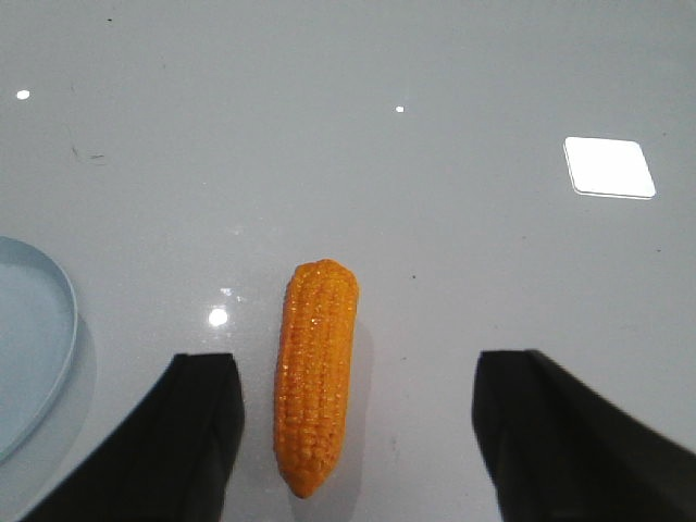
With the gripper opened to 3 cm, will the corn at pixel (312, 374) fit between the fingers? No.
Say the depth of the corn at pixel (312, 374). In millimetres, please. 290 mm.
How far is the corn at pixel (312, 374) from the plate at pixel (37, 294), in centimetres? 20.3 cm.
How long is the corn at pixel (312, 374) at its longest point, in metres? 0.134 m.
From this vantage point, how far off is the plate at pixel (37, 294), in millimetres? 360 mm.
